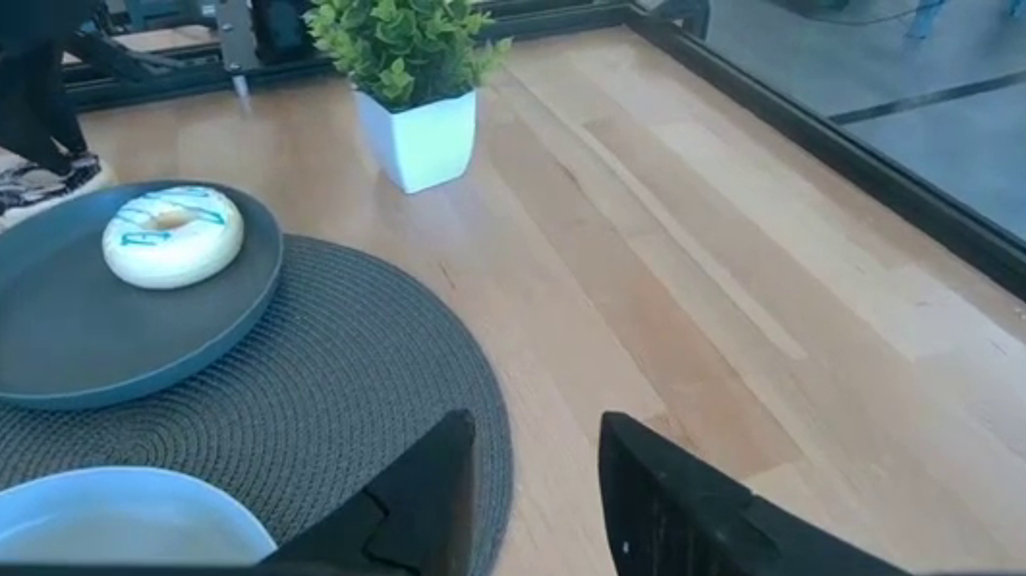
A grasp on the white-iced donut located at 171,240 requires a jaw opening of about 81 millimeters.
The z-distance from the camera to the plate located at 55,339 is 367 millimeters.
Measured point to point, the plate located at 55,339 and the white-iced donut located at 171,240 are 88 millimeters apart.
